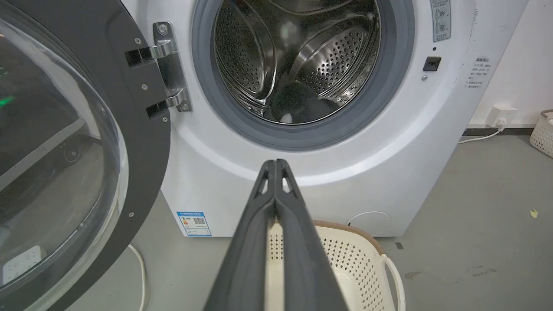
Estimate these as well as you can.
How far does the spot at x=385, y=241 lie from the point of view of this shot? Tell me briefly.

Estimated at 24.0 inches.

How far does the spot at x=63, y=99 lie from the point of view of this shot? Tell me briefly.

Estimated at 8.7 inches.

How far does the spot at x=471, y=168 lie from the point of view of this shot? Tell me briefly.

Estimated at 32.7 inches.

